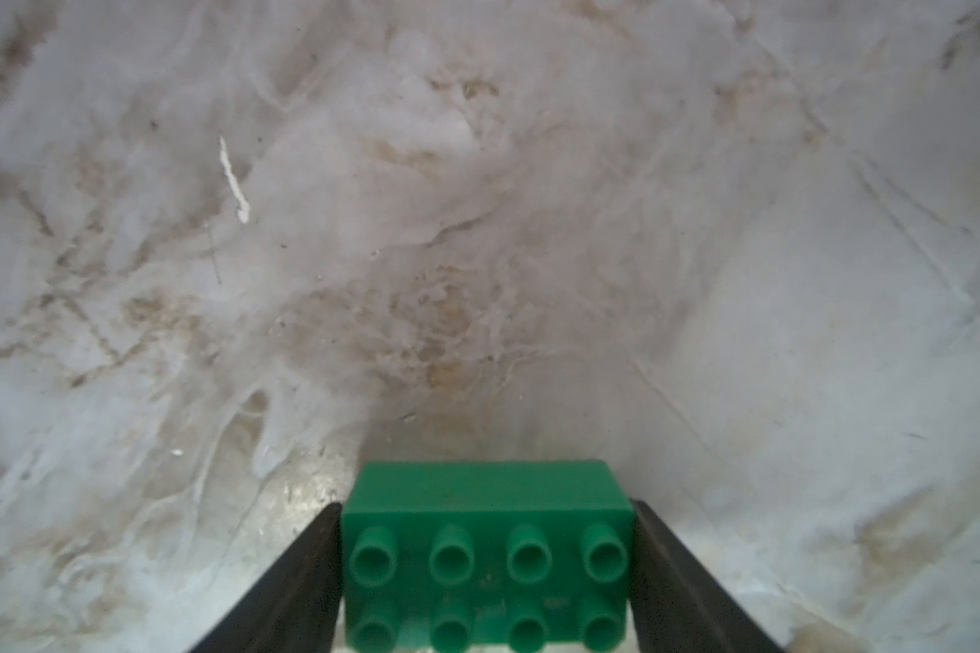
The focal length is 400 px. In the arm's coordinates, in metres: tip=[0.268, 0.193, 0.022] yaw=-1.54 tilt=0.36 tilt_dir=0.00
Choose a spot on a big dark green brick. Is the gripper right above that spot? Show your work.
Big dark green brick: at (484, 552)
Spot straight below the gripper: (489, 524)
Gap right in the picture ≈ -0.001 m
Gap up in the picture ≈ 0.001 m
Picture right, in the arm's axes = (cos(yaw), sin(yaw)) = (cos(-1.54), sin(-1.54)) = (0.031, -1.000)
Picture up, in the arm's axes = (-sin(yaw), cos(yaw)) = (1.000, 0.031)
Move = gap right × picture right + gap up × picture up = -0.001 × (0.031, -1.000) + 0.001 × (1.000, 0.031) = (0.001, 0.001) m
Goal = tip + move = (0.268, 0.193) + (0.001, 0.001) = (0.269, 0.194) m
Distance to move = √(0.001² + 0.001²) = 0.001 m
Lined up (within 0.02 m)? 0.001 < 0.02, so yes
